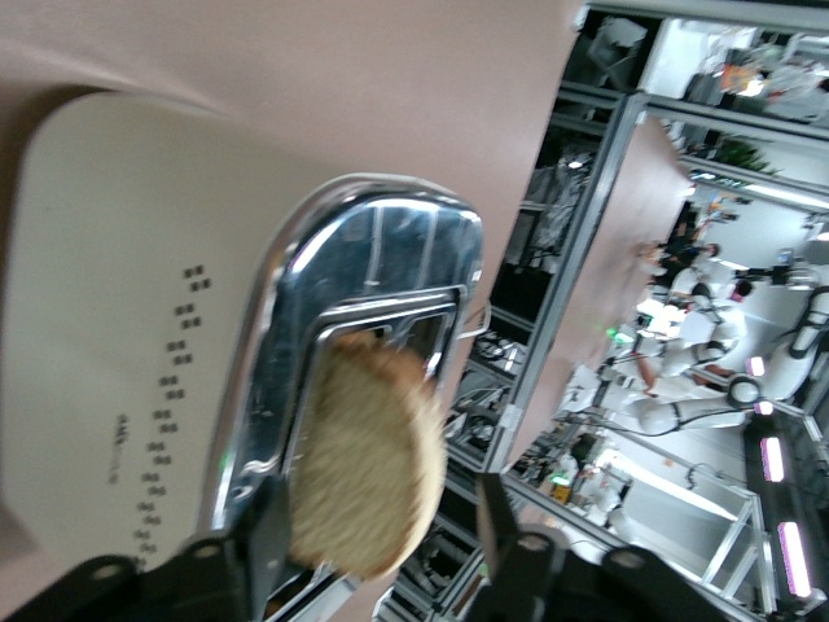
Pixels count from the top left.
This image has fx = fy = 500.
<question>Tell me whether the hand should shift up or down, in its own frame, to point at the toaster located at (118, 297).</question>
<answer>The gripper should go up.</answer>
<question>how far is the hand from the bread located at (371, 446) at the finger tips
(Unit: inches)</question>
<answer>It's 1.0 in.</answer>
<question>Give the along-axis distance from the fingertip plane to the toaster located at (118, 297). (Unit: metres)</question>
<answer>About 0.028 m, forward only.</answer>
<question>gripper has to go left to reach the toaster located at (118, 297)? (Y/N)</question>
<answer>Y.</answer>
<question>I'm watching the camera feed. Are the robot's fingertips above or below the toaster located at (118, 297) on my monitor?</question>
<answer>In the photo, the robot's fingertips are below the toaster located at (118, 297).</answer>
